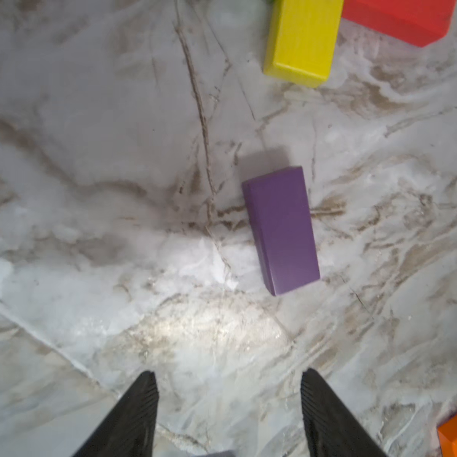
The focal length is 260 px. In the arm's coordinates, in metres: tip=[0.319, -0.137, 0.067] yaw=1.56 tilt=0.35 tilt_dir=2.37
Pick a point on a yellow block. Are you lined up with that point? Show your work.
Yellow block: pixel (304, 23)
Where the gripper would land: (206, 308)
Error right in the picture ≈ 0.044 m
Error up in the picture ≈ 0.132 m
Picture right, in the arm's axes = (cos(yaw), sin(yaw)) = (cos(1.56), sin(1.56)) = (0.011, 1.000)
Picture up, in the arm's axes = (-sin(yaw), cos(yaw)) = (-1.000, 0.011)
Move = error right × picture right + error up × picture up = 0.044 × (0.011, 1.000) + 0.132 × (-1.000, 0.011) = (-0.132, 0.045) m
Goal = tip + move = (0.319, -0.137) + (-0.132, 0.045) = (0.187, -0.092) m
Distance to move = √((-0.132)² + 0.045²) = 0.139 m
Lined up (within 0.02 m)? 0.139 ≥ 0.02, so no
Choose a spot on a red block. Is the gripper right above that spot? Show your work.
Red block: pixel (416, 21)
Where the gripper would land: (206, 308)
Error right in the picture ≈ 0.103 m
Error up in the picture ≈ 0.139 m
Picture right, in the arm's axes = (cos(yaw), sin(yaw)) = (cos(1.56), sin(1.56)) = (0.011, 1.000)
Picture up, in the arm's axes = (-sin(yaw), cos(yaw)) = (-1.000, 0.011)
Move = error right × picture right + error up × picture up = 0.103 × (0.011, 1.000) + 0.139 × (-1.000, 0.011) = (-0.138, 0.105) m
Goal = tip + move = (0.319, -0.137) + (-0.138, 0.105) = (0.181, -0.032) m
Distance to move = √((-0.138)² + 0.105²) = 0.173 m
Lined up (within 0.02 m)? 0.173 ≥ 0.02, so no
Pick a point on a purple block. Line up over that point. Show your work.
Purple block: pixel (276, 197)
Where the gripper would land: (206, 308)
Error right in the picture ≈ 0.034 m
Error up in the picture ≈ 0.060 m
Picture right, in the arm's axes = (cos(yaw), sin(yaw)) = (cos(1.56), sin(1.56)) = (0.011, 1.000)
Picture up, in the arm's axes = (-sin(yaw), cos(yaw)) = (-1.000, 0.011)
Move = error right × picture right + error up × picture up = 0.034 × (0.011, 1.000) + 0.060 × (-1.000, 0.011) = (-0.060, 0.035) m
Goal = tip + move = (0.319, -0.137) + (-0.060, 0.035) = (0.259, -0.102) m
Distance to move = √((-0.060)² + 0.035²) = 0.069 m
Lined up already (within 0.02 m)? 0.069 ≥ 0.02, so no
